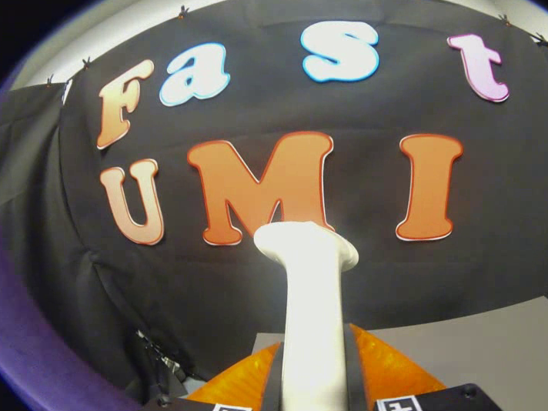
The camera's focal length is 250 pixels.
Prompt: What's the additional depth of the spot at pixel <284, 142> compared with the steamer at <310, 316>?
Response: 19.7 inches

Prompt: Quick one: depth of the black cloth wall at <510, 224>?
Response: 19.4 inches

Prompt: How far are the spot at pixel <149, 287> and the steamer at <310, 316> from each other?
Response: 40.3 inches

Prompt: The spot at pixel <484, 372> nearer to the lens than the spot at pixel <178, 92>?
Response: yes

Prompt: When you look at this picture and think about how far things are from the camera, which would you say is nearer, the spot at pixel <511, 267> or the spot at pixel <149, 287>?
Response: the spot at pixel <511, 267>

